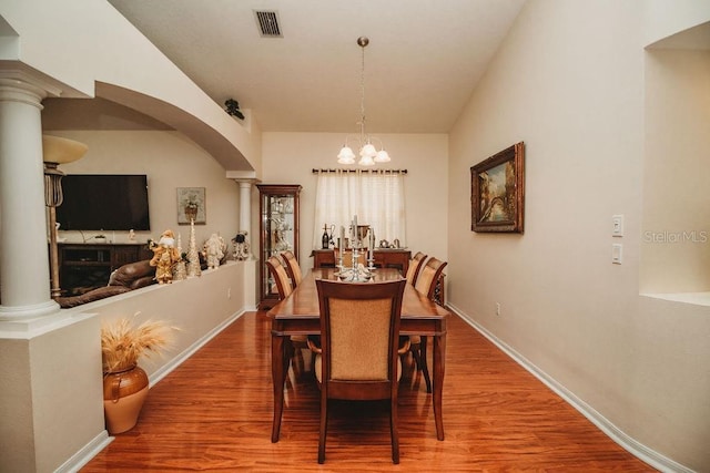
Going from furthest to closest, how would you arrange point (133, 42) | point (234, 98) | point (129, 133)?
point (129, 133), point (234, 98), point (133, 42)

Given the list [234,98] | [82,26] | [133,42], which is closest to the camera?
[82,26]

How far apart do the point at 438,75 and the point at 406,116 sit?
915mm

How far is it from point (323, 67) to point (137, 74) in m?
2.07

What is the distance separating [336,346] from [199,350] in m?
2.17

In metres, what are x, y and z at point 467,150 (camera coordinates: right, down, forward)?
(1.51, -1.16, 4.35)

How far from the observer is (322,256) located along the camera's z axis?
4.76 meters

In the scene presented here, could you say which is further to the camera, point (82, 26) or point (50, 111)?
point (50, 111)

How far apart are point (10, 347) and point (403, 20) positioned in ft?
11.7

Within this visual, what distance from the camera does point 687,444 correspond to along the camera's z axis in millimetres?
1550

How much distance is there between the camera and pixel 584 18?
2.13 metres

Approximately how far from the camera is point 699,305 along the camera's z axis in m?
1.51

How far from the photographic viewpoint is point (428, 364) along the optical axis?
9.32ft

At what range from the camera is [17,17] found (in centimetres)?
136

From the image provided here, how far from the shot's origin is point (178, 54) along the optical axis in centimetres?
346

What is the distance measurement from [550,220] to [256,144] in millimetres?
4025

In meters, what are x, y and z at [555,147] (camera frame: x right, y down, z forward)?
(1.51, -0.67, 2.45)

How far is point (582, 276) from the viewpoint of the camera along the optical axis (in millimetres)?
2164

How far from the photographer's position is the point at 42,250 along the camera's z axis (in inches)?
63.1

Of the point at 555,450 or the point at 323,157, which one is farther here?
the point at 323,157

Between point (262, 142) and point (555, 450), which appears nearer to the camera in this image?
point (555, 450)

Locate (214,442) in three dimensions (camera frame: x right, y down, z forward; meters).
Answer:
(-0.79, 1.16, 1.83)

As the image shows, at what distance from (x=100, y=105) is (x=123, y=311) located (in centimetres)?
381
